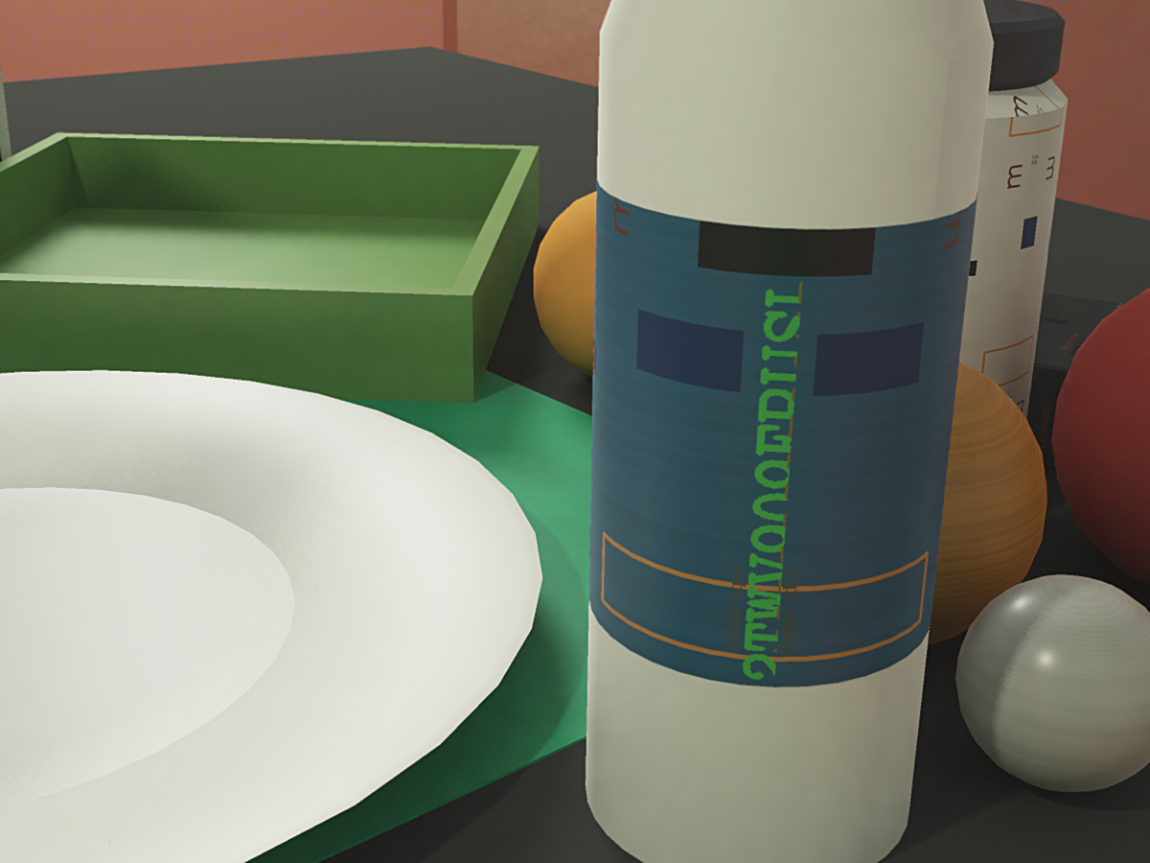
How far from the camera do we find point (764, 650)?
9.82 inches

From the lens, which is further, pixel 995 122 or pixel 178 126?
pixel 178 126

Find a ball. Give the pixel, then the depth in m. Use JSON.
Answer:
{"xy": [1060, 683], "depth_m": 0.275}

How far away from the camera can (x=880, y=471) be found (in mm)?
241

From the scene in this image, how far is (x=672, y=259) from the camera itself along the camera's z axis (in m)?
0.233

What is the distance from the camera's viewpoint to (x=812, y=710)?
25.4 centimetres

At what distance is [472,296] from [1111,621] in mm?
239

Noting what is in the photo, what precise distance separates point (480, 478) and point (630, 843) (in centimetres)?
12.9

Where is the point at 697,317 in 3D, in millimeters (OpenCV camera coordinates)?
(18, -17, 233)

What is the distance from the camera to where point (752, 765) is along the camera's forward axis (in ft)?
0.845

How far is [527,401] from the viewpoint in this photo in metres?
0.482

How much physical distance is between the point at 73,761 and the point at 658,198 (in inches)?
6.07

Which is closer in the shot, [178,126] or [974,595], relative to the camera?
[974,595]

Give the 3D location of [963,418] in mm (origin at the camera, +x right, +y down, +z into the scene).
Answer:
(78, -3, 315)

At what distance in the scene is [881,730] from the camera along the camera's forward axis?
0.861 ft

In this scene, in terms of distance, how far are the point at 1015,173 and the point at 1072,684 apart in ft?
0.436

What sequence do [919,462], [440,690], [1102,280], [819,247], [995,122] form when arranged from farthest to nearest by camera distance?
1. [1102,280]
2. [995,122]
3. [440,690]
4. [919,462]
5. [819,247]

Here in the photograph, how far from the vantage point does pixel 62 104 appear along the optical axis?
939 millimetres
